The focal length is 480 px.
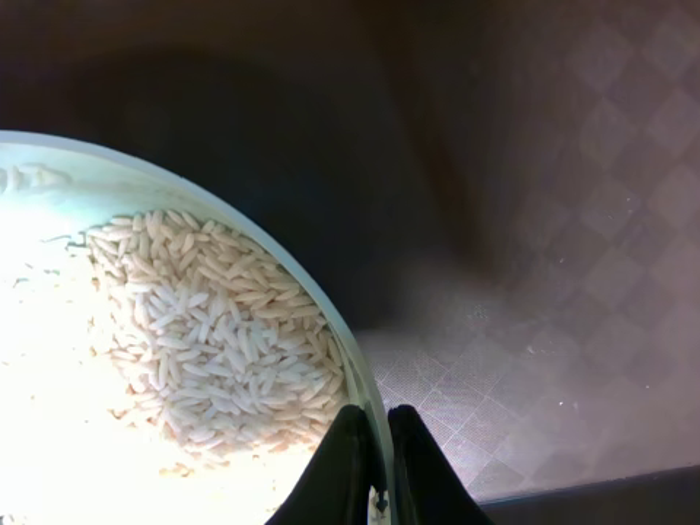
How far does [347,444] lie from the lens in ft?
0.248

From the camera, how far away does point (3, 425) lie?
0.110 metres

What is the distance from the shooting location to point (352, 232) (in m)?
0.113

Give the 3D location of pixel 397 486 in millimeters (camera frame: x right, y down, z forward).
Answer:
(7, 32, 67)

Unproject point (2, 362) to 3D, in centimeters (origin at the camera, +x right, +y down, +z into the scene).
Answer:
(-7.7, 2.2, 10.8)

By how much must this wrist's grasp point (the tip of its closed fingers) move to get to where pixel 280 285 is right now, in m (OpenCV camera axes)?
(-0.018, -0.029, 0.007)

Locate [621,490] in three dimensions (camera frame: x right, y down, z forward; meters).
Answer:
(0.075, 0.063, 0.125)

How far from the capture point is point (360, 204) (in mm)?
111

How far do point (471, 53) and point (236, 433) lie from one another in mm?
100

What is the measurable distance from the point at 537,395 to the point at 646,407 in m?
0.031

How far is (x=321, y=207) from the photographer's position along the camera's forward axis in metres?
0.112

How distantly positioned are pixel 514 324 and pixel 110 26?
115 mm

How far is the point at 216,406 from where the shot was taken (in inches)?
4.16

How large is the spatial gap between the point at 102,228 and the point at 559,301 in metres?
0.107

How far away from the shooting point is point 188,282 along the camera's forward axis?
4.04 inches

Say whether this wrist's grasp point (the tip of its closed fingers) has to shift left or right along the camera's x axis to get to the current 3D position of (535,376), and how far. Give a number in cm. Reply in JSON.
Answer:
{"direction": "right", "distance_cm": 4.5}

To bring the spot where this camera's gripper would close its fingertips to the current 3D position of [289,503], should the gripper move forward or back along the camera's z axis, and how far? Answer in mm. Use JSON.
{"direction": "back", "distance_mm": 36}

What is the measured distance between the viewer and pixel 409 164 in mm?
109

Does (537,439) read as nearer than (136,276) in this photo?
No

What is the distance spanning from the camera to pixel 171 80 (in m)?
0.106

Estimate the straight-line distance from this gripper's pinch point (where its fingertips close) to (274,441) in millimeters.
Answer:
25

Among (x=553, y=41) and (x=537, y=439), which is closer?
(x=553, y=41)

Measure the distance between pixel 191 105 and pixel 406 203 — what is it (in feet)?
0.174

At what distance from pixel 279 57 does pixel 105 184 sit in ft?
0.148
